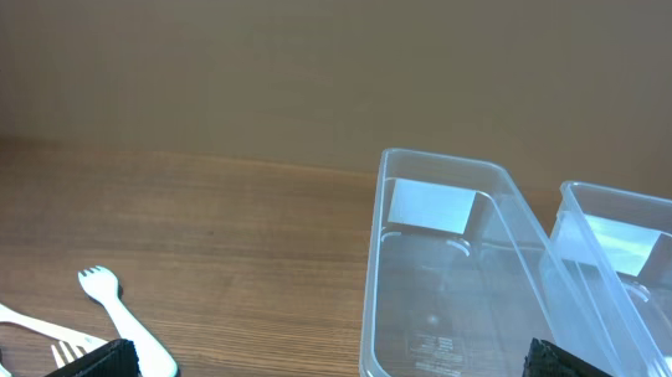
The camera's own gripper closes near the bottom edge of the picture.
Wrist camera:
the white plastic utensil at pixel (97,278) lateral offset from jaws: 0.207 m to the left
pre-approach end effector alignment for the white handle at pixel (157,363): 0.124 m to the left, 0.145 m down
remaining fingertip advance to the white handle at pixel (157,363): 0.136 m
